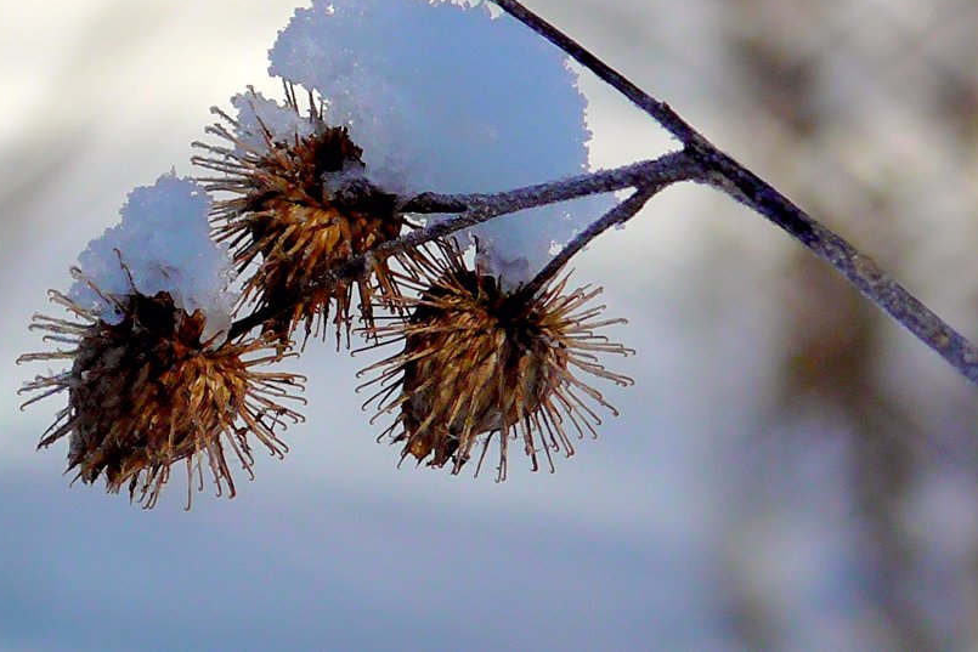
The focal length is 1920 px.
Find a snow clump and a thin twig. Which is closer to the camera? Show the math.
Snow clump: pixel (447, 106), depth ≈ 17.7 cm
Thin twig: pixel (491, 209), depth ≈ 15.3 cm
Compare the depths: 15.3 < 17.7
Answer: thin twig
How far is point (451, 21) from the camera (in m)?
0.181
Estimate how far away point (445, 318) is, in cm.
17.4
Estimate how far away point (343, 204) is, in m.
0.172
